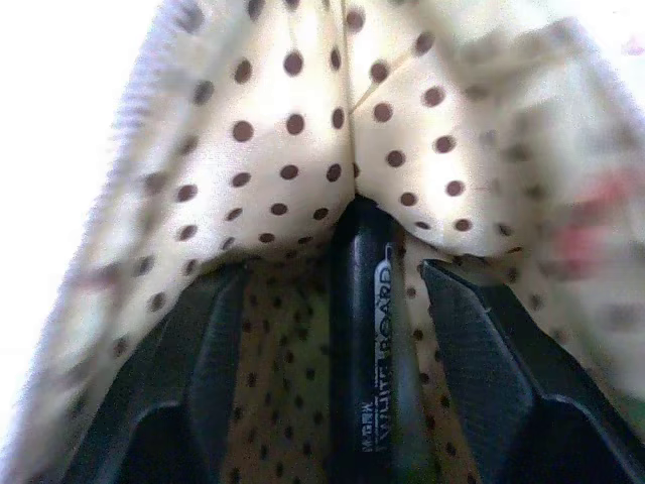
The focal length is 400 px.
Which is further into the scene, the spot at pixel x=475, y=416 or the dark marker @ x=367, y=342?
the dark marker @ x=367, y=342
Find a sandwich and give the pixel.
This photo doesn't show any sandwich.
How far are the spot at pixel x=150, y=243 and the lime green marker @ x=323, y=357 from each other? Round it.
The camera can't see the lime green marker from here.
